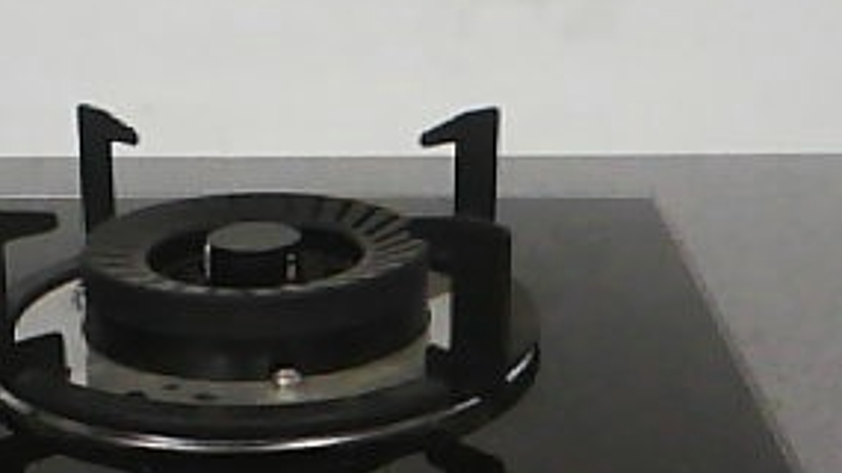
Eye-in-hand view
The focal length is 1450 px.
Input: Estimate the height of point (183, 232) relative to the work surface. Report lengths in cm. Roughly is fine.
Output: Its height is 3 centimeters.
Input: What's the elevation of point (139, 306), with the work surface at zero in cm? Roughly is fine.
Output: Its height is 3 centimeters.
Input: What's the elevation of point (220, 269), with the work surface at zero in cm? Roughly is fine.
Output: It's 3 centimeters up.
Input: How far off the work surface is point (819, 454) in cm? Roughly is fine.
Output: It's 0 centimeters up.
